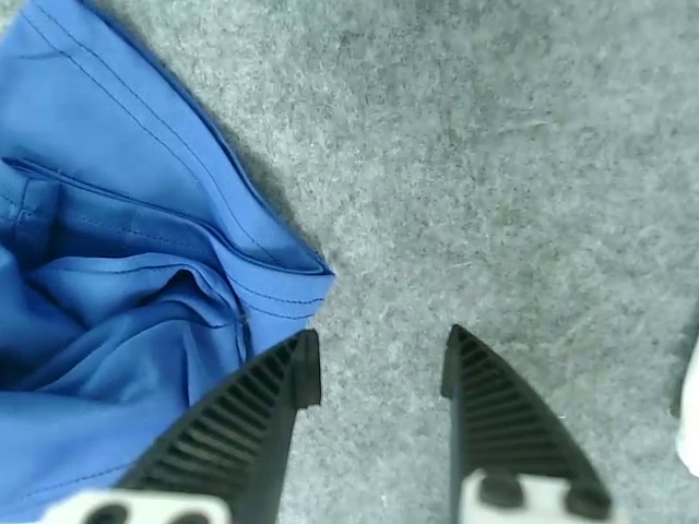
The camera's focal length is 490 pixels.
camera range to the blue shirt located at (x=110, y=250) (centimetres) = 18.6
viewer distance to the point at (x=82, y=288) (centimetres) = 16.1
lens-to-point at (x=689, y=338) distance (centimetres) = 21.0
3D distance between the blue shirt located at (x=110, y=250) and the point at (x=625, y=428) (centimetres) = 23.4
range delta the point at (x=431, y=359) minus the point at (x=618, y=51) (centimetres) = 4.0
